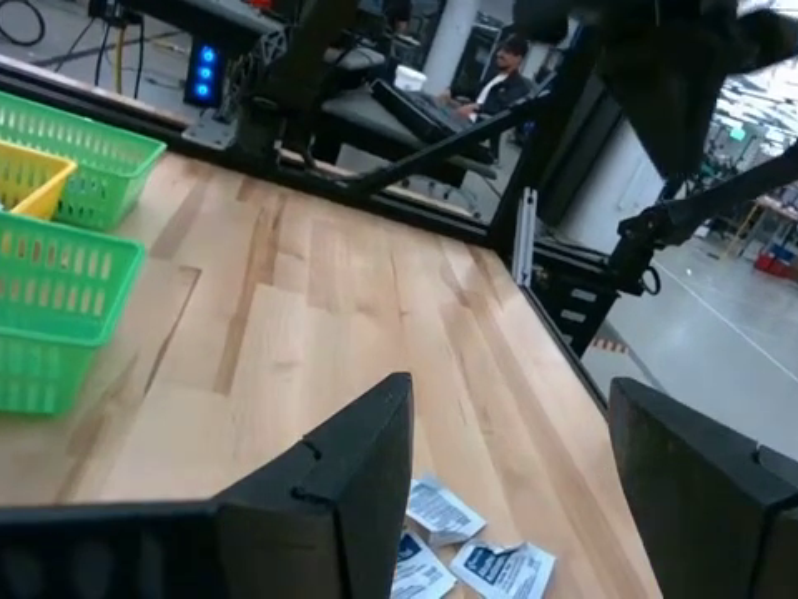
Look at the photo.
(1) Which object is farther from the gripper's fingertips in 3D space, the green bin at (34,277) or the white packet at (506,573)?
Solution: green bin
(2) To get the white packet onto the yellow bin at (22,173), is the required image direction down or up?
Solution: up
(3) Does the yellow bin at (22,173) have to shift right or left so it's in the horizontal middle of the photo?
Solution: right
